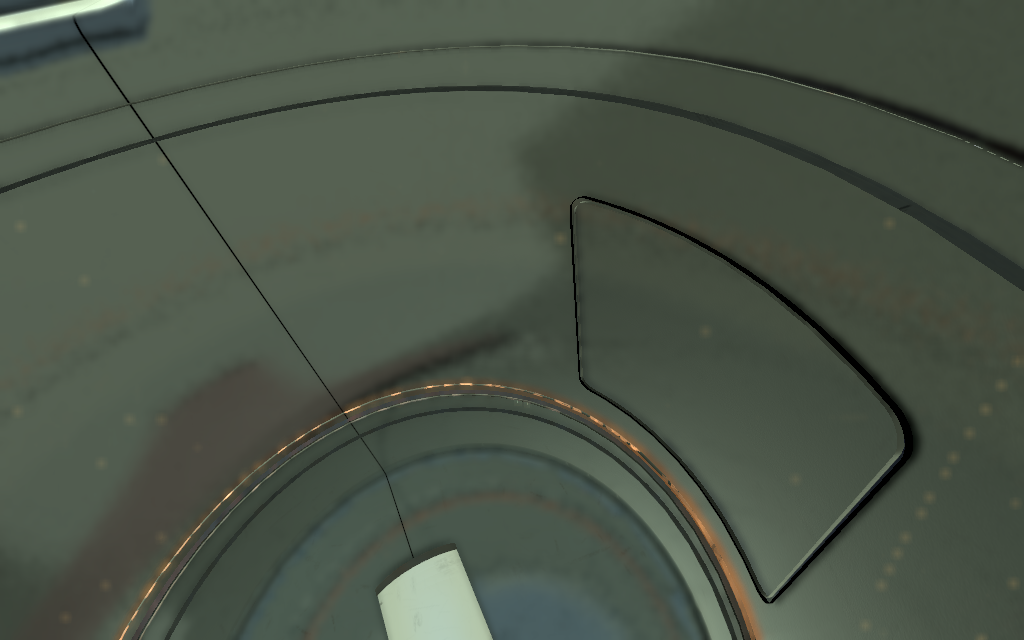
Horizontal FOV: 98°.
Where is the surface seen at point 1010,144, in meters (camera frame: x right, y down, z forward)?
(0.071, -0.025, 0.064)

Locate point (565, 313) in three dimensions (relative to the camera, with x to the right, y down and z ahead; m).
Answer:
(0.026, -0.003, 0.220)

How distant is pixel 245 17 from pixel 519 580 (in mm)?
315

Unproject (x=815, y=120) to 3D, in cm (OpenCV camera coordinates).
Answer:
(6.3, -4.1, 9.3)

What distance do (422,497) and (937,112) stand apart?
0.34 m

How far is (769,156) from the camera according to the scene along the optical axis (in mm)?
106

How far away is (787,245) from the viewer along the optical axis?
11.1 centimetres

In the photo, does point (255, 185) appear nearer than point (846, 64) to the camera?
No

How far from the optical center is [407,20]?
0.15 m

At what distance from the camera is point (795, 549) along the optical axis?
141mm

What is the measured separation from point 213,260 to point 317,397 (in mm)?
106

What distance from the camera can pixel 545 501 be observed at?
1.051ft

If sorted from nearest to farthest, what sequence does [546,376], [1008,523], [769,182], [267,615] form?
1. [1008,523]
2. [769,182]
3. [546,376]
4. [267,615]

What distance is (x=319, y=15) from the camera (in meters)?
0.16

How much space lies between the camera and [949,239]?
0.239 ft

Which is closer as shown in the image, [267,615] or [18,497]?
[18,497]

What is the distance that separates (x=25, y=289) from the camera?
167 millimetres

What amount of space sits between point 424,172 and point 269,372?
146 millimetres

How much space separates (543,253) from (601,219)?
3.8cm

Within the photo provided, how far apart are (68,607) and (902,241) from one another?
0.32 meters

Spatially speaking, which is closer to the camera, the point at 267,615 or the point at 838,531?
the point at 838,531

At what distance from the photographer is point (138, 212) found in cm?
18.0

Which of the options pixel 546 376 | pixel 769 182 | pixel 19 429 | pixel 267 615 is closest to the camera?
pixel 769 182
